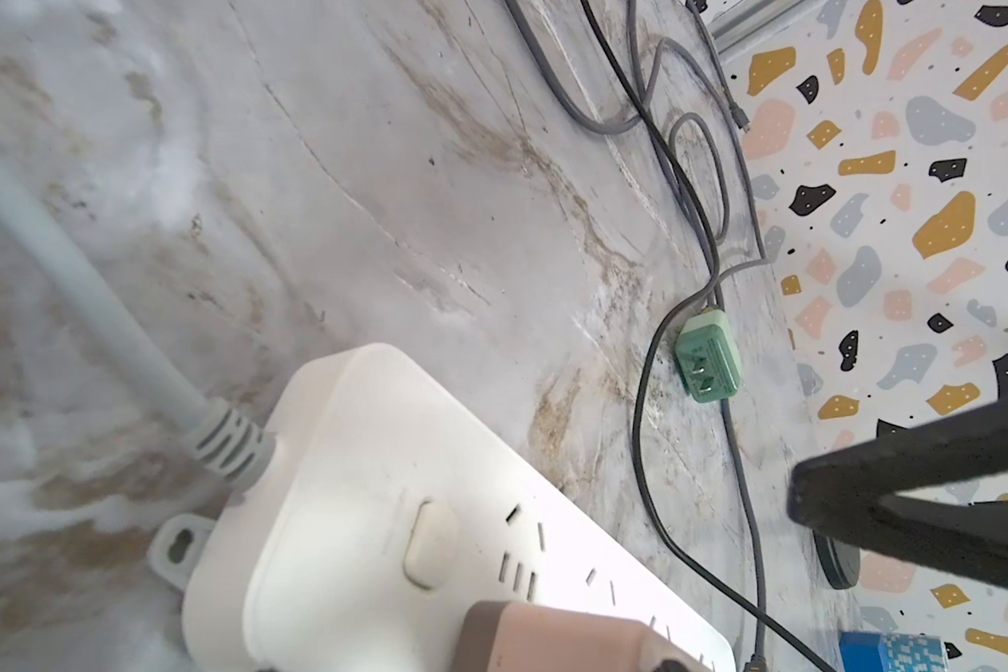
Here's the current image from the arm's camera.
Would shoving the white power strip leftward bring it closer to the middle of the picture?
no
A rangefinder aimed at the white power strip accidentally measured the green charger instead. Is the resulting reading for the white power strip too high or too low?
too high
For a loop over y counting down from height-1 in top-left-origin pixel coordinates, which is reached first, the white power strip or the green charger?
the white power strip
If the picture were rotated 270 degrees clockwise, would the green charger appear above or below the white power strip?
above
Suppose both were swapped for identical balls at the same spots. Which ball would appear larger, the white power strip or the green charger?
the white power strip
